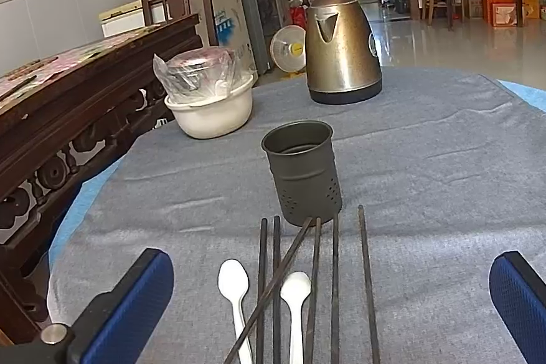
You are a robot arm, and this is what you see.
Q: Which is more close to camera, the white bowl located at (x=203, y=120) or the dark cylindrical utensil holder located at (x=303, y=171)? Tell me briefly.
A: The dark cylindrical utensil holder, by the look of it.
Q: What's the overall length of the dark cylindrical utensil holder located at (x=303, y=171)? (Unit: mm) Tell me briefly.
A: About 113 millimetres.
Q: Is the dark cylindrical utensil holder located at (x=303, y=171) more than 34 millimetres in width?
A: yes
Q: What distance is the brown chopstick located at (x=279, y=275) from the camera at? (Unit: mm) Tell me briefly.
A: Close to 365 millimetres.
